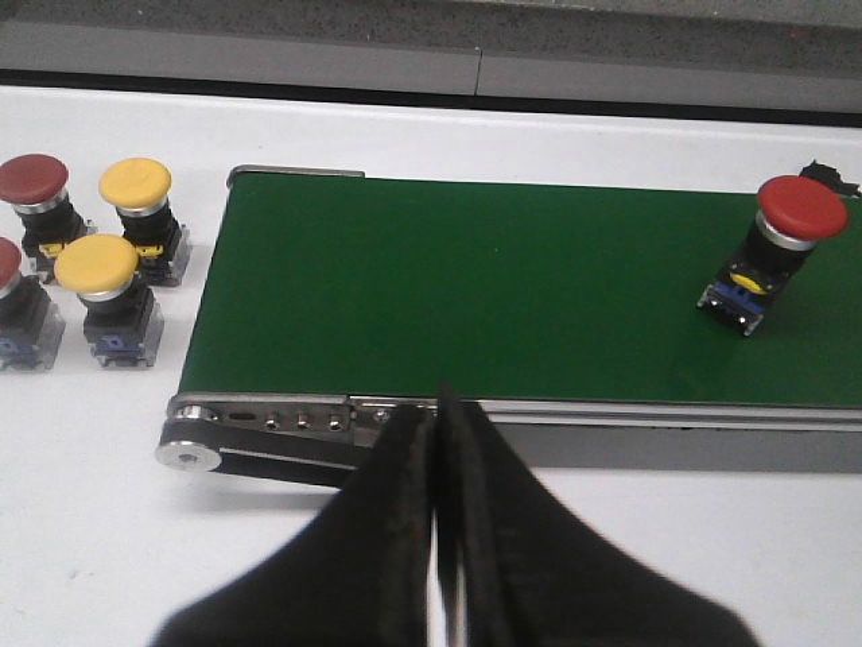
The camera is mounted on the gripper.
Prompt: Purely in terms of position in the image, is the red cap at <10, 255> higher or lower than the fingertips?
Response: Higher.

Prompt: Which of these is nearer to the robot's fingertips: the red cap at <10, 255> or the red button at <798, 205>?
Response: red button

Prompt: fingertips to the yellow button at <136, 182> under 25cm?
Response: No.

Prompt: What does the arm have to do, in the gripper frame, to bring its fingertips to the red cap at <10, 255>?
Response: 20.9cm to the left, 2.8cm down, 23.0cm forward.

